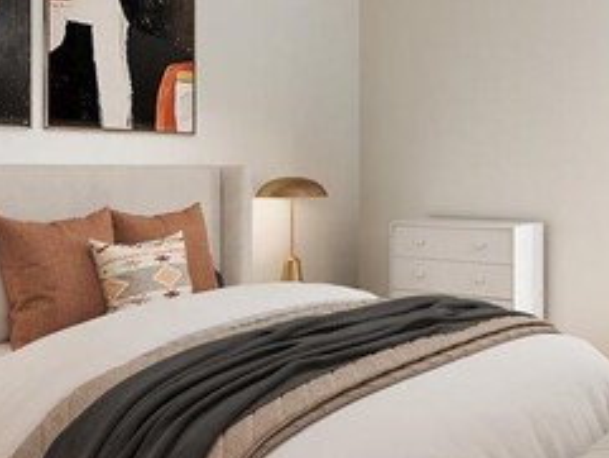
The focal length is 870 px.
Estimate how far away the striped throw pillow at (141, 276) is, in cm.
325.4
